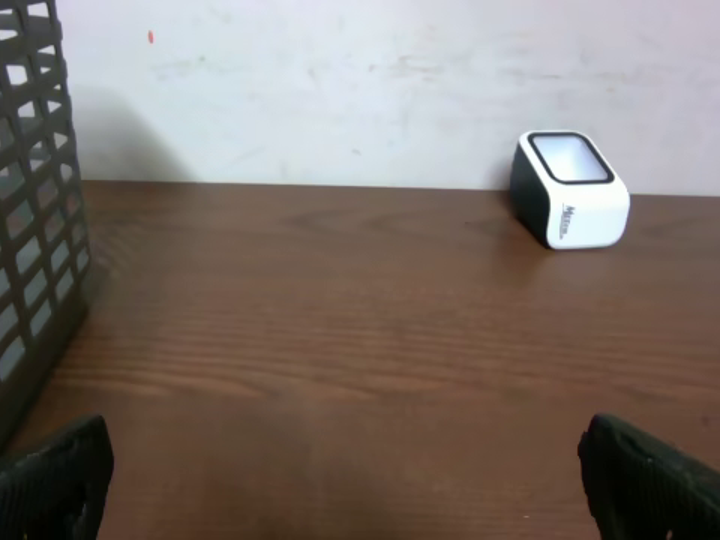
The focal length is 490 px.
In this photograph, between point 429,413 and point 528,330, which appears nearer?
point 429,413

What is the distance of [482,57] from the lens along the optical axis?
54.5 centimetres

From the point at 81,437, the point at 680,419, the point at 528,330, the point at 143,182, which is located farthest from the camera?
the point at 143,182

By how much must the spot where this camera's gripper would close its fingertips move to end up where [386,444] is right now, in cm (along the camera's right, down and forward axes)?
(2.0, 7.1, 19.8)

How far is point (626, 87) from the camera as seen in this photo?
22.41 inches

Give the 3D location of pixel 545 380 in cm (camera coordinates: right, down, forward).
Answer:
(13.0, 7.7, 34.6)

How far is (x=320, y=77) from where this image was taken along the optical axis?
0.55 meters

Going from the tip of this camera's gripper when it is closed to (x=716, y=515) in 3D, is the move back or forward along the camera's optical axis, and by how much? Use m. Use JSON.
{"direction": "back", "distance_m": 0.032}

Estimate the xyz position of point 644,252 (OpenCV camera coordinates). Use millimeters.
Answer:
(292, -18, 509)

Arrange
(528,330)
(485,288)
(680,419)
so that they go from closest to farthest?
(680,419)
(528,330)
(485,288)

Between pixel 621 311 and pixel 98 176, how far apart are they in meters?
0.61

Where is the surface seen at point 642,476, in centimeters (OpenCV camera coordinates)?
(4.3, 3.1, 7.5)

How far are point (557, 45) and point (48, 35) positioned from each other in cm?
49.1

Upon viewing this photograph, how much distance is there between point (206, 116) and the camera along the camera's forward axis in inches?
22.52

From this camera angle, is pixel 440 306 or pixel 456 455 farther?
pixel 440 306

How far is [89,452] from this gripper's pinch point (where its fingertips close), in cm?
4.7

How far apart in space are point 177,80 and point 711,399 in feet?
1.91

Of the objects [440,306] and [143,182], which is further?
[143,182]

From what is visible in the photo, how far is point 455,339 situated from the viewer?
37.9 cm

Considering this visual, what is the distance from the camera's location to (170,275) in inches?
17.10

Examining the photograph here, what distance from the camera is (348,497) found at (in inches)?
10.35

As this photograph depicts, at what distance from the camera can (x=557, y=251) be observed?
1.645 feet

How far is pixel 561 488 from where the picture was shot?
275mm

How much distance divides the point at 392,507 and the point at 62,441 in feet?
0.70

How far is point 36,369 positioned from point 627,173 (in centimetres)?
66.3

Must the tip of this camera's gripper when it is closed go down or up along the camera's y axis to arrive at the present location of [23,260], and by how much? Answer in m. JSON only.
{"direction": "up", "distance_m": 0.040}

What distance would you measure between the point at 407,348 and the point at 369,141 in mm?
313
